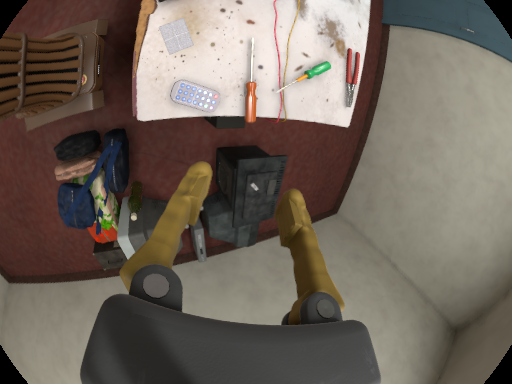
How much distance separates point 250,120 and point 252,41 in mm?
152

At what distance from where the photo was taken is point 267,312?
1.164 meters

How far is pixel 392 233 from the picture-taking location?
162.6 cm

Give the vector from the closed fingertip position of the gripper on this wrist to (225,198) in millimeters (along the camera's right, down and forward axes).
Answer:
(-181, 40, 968)

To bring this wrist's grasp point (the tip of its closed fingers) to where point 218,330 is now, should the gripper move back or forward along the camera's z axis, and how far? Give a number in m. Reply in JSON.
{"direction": "back", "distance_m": 0.102}

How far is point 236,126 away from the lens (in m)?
0.839

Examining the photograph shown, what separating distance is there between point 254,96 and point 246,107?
0.084 feet

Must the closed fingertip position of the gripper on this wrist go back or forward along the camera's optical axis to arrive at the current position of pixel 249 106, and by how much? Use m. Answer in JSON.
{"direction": "forward", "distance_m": 0.166}

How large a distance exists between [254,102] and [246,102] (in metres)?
0.015

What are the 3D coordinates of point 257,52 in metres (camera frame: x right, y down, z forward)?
(0.003, -0.255, 0.259)

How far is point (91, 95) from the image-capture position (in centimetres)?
49.1

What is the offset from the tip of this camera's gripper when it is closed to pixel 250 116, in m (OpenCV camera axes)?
(-0.002, -0.141, 0.177)

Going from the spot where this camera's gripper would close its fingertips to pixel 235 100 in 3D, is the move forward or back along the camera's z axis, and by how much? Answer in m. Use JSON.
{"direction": "forward", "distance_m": 0.163}

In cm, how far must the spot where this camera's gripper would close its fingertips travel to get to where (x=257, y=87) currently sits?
26.0

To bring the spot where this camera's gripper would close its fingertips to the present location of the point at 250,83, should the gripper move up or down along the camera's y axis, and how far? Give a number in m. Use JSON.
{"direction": "up", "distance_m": 0.191}

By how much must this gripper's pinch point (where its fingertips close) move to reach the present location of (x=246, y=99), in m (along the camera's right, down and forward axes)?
(-0.009, -0.169, 0.161)

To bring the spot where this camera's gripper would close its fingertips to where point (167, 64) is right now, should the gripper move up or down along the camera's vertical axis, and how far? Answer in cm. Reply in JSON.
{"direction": "up", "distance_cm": 20.0}

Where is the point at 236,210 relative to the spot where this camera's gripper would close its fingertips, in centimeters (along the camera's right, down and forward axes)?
(-10.3, 10.4, 87.7)

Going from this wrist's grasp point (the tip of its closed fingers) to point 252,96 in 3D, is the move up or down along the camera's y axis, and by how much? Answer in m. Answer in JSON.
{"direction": "up", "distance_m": 0.172}

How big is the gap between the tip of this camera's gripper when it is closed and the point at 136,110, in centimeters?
24.3
